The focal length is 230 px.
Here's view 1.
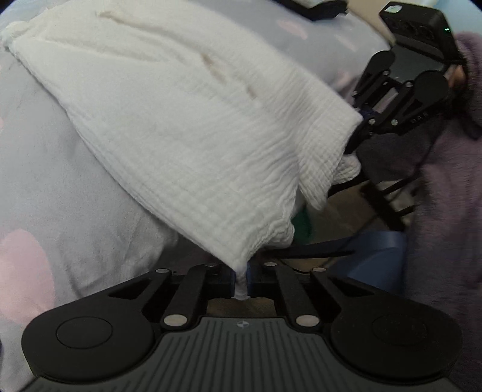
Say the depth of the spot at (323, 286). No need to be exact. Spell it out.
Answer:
seventy-six millimetres
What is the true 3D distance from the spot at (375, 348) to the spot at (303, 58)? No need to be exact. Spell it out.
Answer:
three hundred seventy-nine millimetres
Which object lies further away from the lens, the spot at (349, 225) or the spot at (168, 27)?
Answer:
the spot at (349, 225)
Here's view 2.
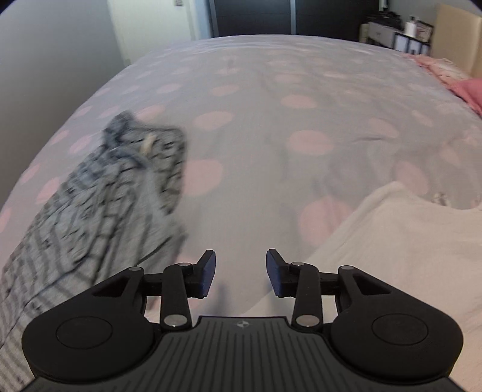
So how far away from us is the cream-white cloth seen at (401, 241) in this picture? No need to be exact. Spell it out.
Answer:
two hundred seventeen millimetres
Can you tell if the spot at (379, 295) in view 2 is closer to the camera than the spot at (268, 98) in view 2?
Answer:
yes
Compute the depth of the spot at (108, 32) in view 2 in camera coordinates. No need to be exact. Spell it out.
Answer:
one thousand four hundred forty-six millimetres
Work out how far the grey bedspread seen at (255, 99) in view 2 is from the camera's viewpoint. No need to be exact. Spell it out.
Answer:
four hundred forty-nine millimetres
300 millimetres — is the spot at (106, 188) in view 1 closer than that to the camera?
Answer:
yes
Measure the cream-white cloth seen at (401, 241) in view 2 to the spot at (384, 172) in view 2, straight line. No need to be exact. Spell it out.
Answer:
one hundred twenty millimetres
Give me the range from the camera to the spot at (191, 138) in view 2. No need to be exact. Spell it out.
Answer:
three hundred sixty-nine millimetres
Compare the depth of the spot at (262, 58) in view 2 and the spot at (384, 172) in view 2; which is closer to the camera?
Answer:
the spot at (384, 172) in view 2
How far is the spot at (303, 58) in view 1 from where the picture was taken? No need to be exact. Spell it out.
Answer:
three hundred two millimetres
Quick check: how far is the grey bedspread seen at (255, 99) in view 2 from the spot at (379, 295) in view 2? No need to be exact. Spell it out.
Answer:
four hundred sixty-one millimetres
